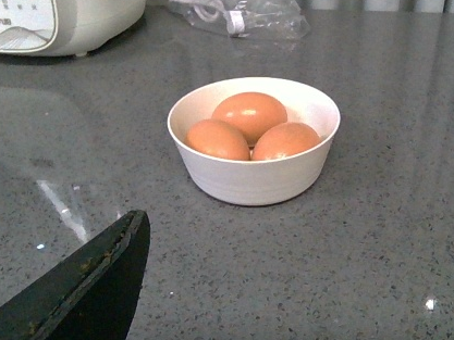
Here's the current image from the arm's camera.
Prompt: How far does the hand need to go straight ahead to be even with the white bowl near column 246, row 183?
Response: ~14.1cm

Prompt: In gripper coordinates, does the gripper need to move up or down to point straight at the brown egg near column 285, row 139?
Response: down

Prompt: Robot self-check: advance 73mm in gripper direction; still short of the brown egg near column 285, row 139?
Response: yes

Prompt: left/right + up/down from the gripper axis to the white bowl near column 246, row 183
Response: left: 3.1cm and down: 9.5cm

